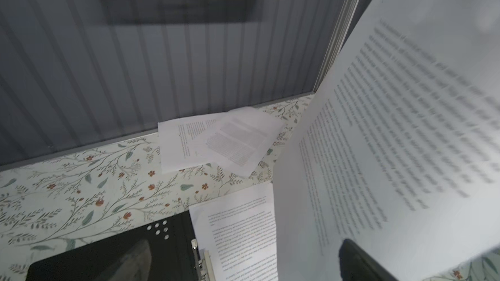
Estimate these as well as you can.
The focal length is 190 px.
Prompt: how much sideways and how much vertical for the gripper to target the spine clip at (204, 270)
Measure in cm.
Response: left 6.9 and down 26.3

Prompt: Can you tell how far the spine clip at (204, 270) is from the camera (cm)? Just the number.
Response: 34.5

